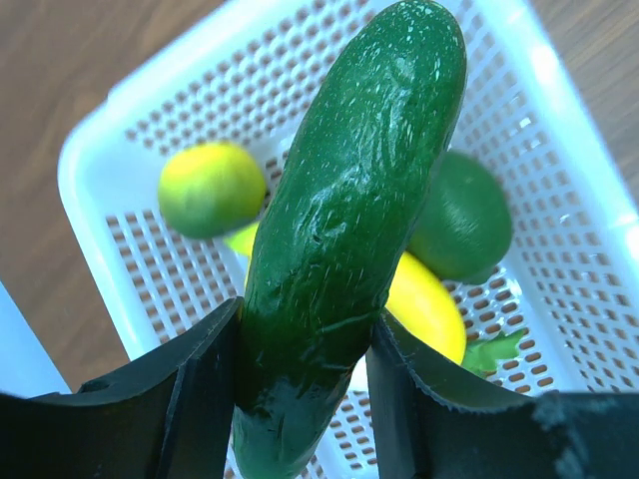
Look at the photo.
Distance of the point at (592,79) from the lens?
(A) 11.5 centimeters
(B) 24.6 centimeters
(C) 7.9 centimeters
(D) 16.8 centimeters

B

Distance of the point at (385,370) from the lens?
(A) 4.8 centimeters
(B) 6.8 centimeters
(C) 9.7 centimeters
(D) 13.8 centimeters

C

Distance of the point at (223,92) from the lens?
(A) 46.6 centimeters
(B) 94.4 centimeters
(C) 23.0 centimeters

C

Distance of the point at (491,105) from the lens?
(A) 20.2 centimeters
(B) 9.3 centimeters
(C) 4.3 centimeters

A

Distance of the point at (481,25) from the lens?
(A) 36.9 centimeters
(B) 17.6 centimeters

B

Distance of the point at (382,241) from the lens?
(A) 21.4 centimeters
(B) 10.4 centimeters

B

